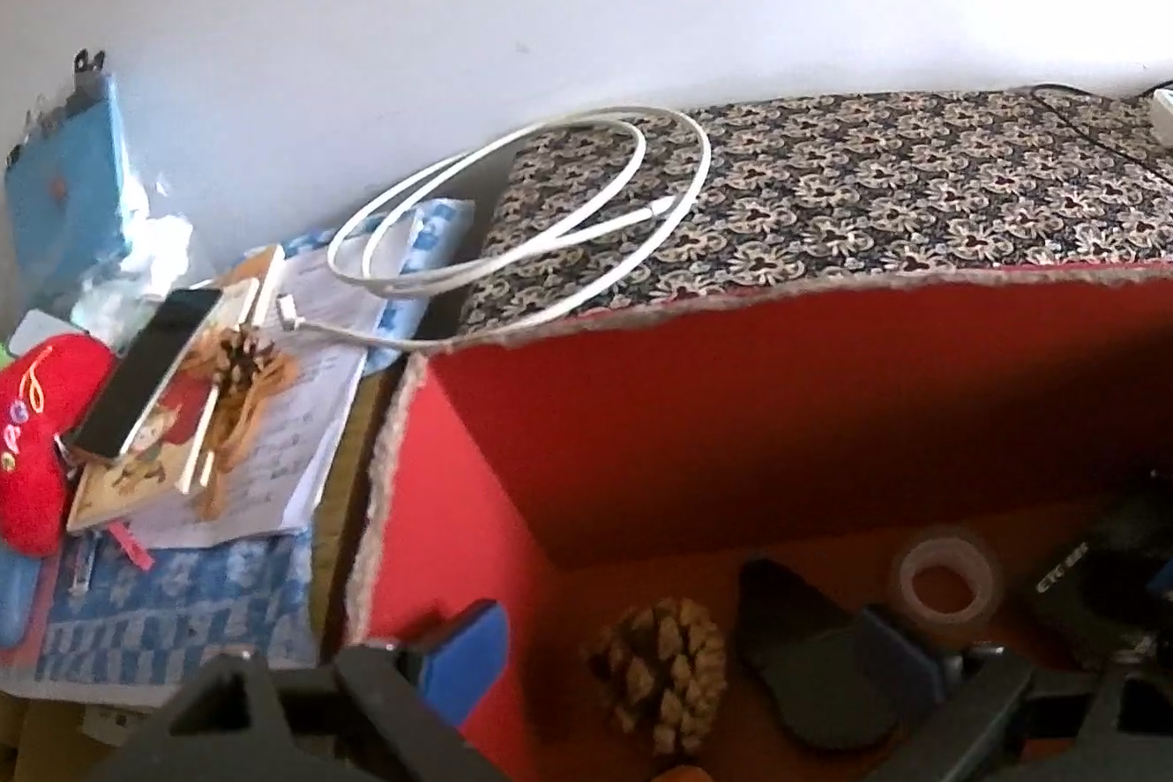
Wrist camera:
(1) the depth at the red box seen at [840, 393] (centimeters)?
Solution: 18.3
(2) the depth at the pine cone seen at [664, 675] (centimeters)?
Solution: 18.2
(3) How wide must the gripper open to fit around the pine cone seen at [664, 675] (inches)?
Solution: 1.6
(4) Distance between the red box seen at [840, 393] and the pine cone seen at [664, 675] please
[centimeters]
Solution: 9.5
